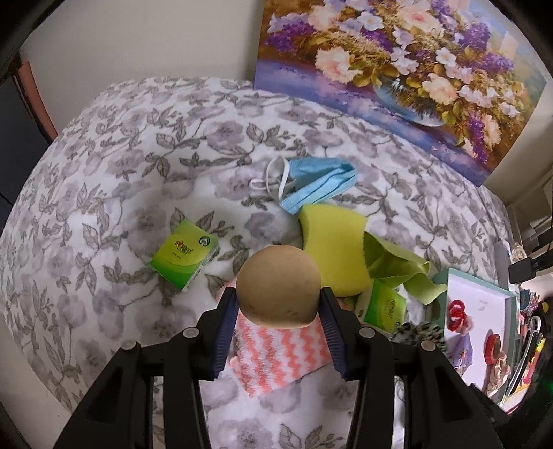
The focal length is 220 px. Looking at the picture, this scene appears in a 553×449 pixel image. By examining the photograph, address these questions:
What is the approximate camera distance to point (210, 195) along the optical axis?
25.4 cm

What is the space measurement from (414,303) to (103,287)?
15.34 inches

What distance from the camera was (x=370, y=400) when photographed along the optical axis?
0.130 feet

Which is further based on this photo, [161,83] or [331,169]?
[161,83]

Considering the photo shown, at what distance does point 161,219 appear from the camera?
0.767 ft

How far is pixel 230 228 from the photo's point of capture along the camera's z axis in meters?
0.24

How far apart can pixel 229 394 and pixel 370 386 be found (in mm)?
182

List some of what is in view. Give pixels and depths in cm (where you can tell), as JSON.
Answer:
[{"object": "blue face mask", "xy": [319, 183], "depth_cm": 21.8}, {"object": "yellow sponge", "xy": [333, 246], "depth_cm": 20.1}, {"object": "flower painting", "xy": [399, 68]}, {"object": "green cloth", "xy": [396, 267], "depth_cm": 19.2}, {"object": "round tan sponge puff", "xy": [279, 286], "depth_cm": 10.9}, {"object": "pink zigzag cloth", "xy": [277, 357], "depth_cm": 16.4}]

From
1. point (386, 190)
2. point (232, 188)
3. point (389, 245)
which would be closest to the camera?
point (389, 245)

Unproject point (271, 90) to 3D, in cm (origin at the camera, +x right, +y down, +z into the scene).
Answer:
(-1.0, -27.5, 37.5)

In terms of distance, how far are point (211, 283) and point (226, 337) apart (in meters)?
0.14

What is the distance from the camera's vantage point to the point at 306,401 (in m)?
0.16

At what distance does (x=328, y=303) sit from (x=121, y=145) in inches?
15.56

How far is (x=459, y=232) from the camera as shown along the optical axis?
279 millimetres

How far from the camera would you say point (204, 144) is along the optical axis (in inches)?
11.58

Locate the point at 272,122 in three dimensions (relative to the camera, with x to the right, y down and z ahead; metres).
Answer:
(-0.007, -0.171, 0.329)

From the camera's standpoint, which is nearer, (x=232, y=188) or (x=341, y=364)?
(x=341, y=364)

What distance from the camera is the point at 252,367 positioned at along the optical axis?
0.546 ft
